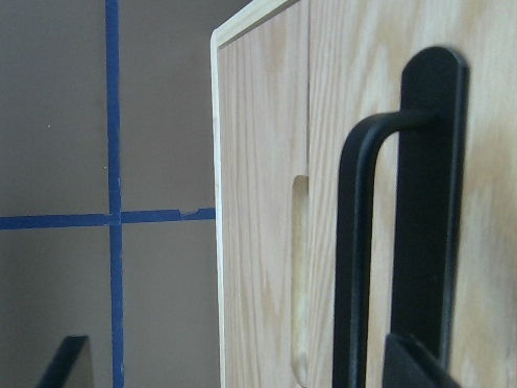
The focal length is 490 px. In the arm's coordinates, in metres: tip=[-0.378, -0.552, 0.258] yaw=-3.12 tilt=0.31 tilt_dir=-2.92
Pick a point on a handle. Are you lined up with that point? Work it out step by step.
Handle: pixel (435, 76)
Where the gripper would land: (129, 237)
Error right in the image ~ 0.076 m
Error up in the image ~ 0.089 m
Image right, in the arm's axes = (cos(yaw), sin(yaw)) = (cos(-3.12), sin(-3.12)) = (-1.000, -0.022)
Image up, in the arm's axes = (-sin(yaw), cos(yaw)) = (0.022, -1.000)
Move = error right * image right + error up * image up = 0.076 * (-1.000, -0.022) + 0.089 * (0.022, -1.000) = (-0.074, -0.091) m
New position = tip + move = (-0.378, -0.552) + (-0.074, -0.091) = (-0.452, -0.643) m
Length of the move = sqrt((-0.074)**2 + (-0.091)**2) = 0.117 m
Lined up (within 0.02 m)? 0.117 >= 0.02, so no
